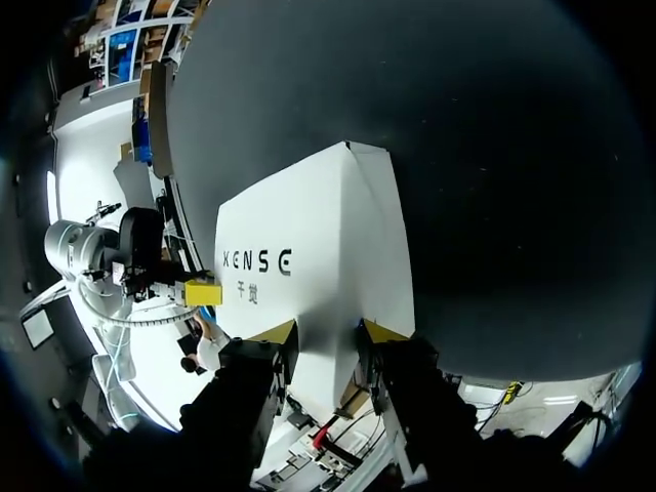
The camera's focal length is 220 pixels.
1. The point at (422, 98) and the point at (195, 326): which one is nearer to the camera?
The point at (422, 98).
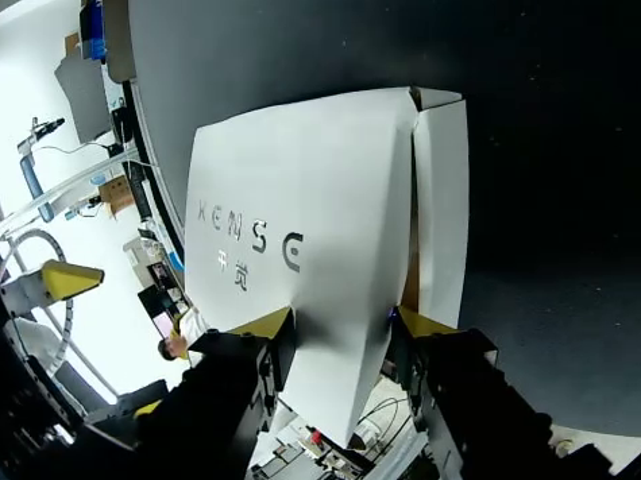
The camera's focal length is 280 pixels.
2. The point at (363, 335) and the point at (280, 184): which one is nearer to the camera?
The point at (363, 335).
